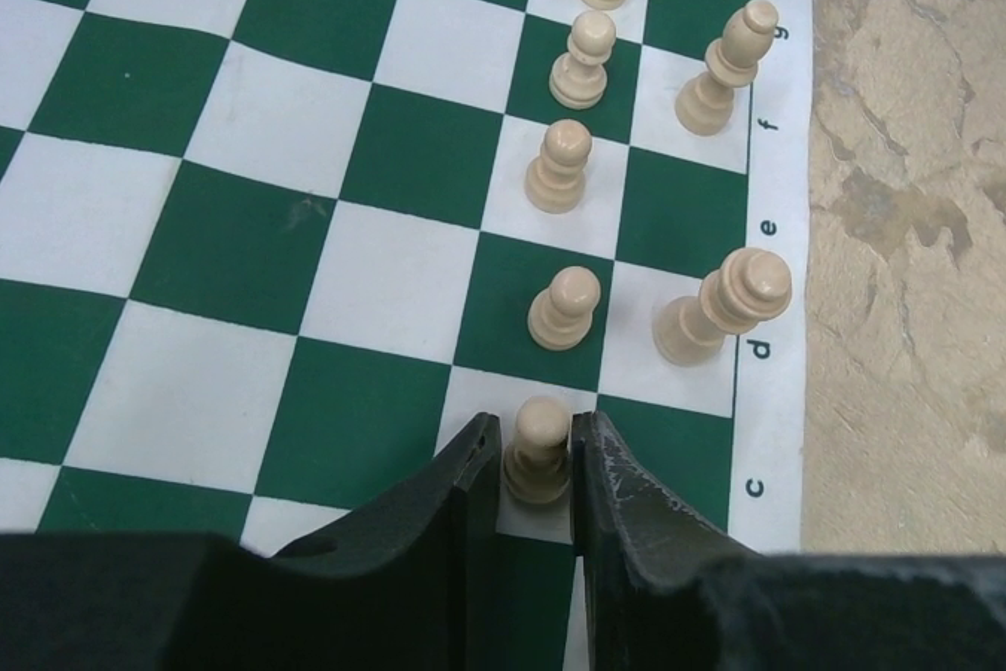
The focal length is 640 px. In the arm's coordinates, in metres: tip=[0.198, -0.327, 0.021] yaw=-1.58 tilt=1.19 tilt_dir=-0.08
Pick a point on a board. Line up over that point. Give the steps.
Board: pixel (250, 253)
Going straight down, the gripper lands at: (544, 428)
Gap right in the picture: about -0.072 m
Gap up in the picture: about 0.040 m
Picture right, in the arm's axes = (cos(yaw), sin(yaw)) = (cos(-1.58), sin(-1.58)) = (-0.009, -1.000)
Picture up, in the arm's axes = (-sin(yaw), cos(yaw)) = (1.000, -0.009)
Move = gap right * picture right + gap up * picture up = -0.072 * (-0.009, -1.000) + 0.040 * (1.000, -0.009) = (0.041, 0.072) m
Goal = tip + move = (0.198, -0.327) + (0.041, 0.072) = (0.239, -0.255) m
Distance to move = sqrt(0.041^2 + 0.072^2) = 0.083 m
Lined up before the move (within 0.02 m)? 0.083 >= 0.02, so no
